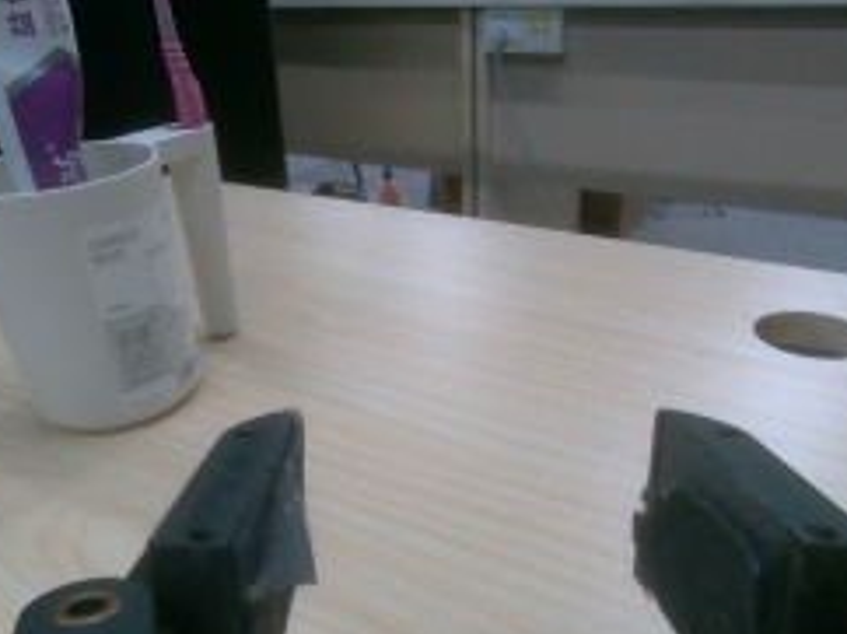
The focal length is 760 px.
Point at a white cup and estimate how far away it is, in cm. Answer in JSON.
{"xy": [78, 246], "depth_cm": 26.2}
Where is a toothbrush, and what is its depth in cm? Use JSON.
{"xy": [180, 75], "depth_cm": 31.9}
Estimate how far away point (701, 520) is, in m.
0.087
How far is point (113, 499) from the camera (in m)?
0.268
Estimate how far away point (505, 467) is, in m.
0.271
